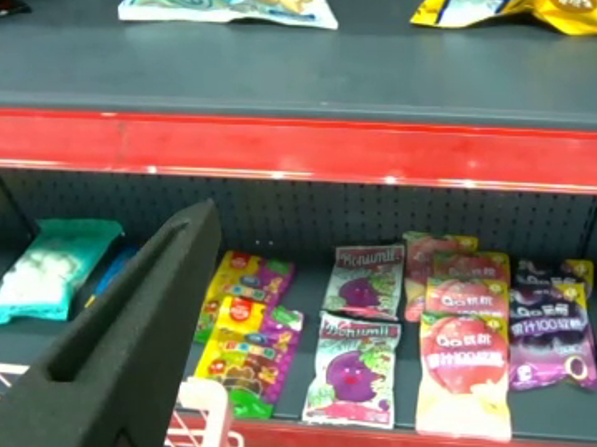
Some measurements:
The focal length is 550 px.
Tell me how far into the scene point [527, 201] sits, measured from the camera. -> approximately 72 cm
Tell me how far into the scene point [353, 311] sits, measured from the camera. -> approximately 72 cm
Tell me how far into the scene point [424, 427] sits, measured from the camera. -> approximately 60 cm
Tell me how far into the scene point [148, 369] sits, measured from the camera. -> approximately 10 cm
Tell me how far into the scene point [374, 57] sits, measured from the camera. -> approximately 42 cm
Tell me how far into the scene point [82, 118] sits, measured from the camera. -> approximately 39 cm
